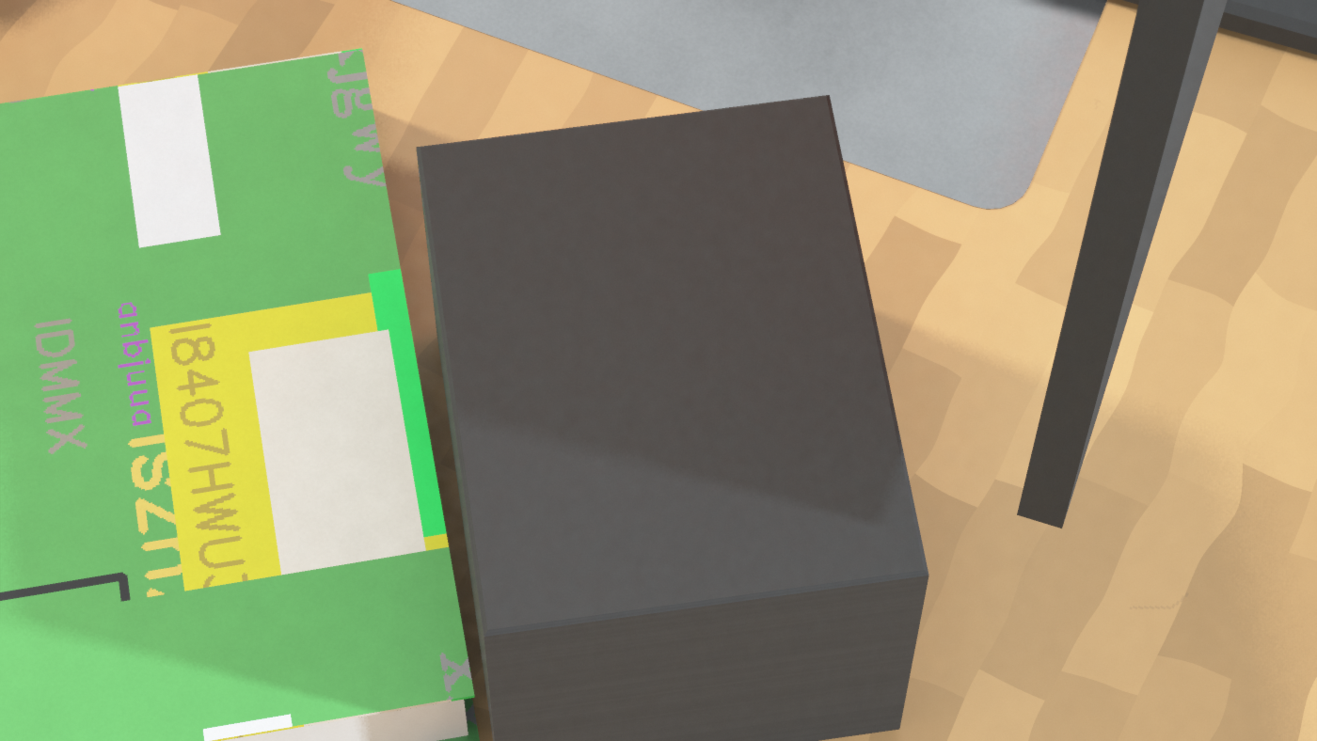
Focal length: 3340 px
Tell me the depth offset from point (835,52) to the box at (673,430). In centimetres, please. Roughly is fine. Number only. -13
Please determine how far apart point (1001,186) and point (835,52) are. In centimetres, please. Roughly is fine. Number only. 5
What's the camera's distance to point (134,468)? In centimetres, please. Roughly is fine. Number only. 65
